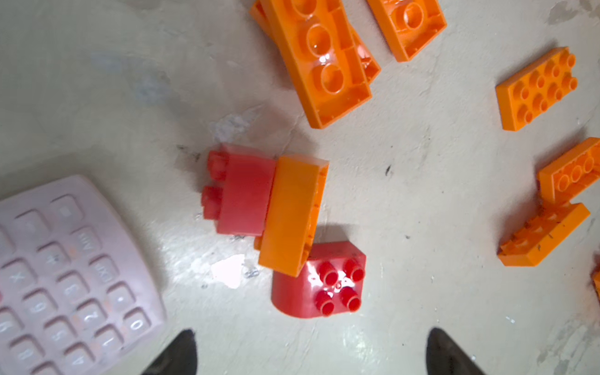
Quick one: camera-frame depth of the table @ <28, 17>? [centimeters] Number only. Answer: 11.6
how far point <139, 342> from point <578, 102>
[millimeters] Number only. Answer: 337
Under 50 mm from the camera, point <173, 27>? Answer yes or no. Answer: no
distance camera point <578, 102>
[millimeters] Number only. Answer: 241
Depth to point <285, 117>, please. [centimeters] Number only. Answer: 16.0
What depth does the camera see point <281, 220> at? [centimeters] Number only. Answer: 13.9
